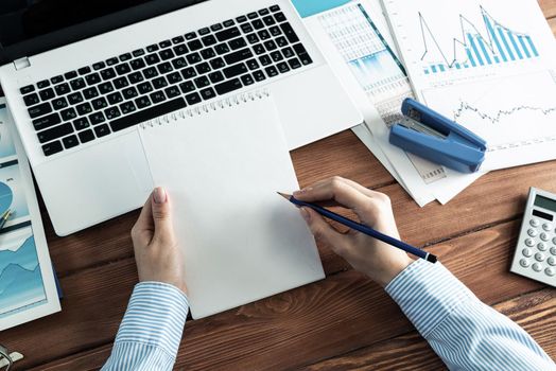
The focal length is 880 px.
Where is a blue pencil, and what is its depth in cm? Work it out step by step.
Location: (363, 228)
Edges: (278, 192), (435, 260)
Apparent size = sqrt((435 - 278)**2 + (260 - 192)**2) = 171 px
True size ~ 17.4 cm
Distance = focal length * true size / apparent size = 880 * 17.4 / 171 = 89.5 cm
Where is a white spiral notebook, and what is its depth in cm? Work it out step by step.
Location: (231, 201)
Edges: (204, 106), (259, 297)
Apparent size = sqrt((259 - 204)**2 + (297 - 106)**2) = 199 px
True size ~ 21.1 cm
Distance = focal length * true size / apparent size = 880 * 21.1 / 199 = 93.3 cm
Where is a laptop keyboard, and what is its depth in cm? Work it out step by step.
Location: (162, 77)
Edges: (33, 122), (296, 35)
Apparent size = sqrt((296 - 33)**2 + (122 - 35)**2) = 277 px
True size ~ 31.5 cm
Distance = focal length * true size / apparent size = 880 * 31.5 / 277 = 100.1 cm
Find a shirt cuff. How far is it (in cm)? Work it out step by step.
Location: (428, 294)
Edges: (385, 287), (475, 299)
Apparent size = sqrt((475 - 385)**2 + (299 - 287)**2) = 91 px
True size ~ 9.5 cm
Distance = focal length * true size / apparent size = 880 * 9.5 / 91 = 91.9 cm
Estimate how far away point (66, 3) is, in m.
0.982
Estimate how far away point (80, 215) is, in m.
0.955
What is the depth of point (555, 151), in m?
1.007
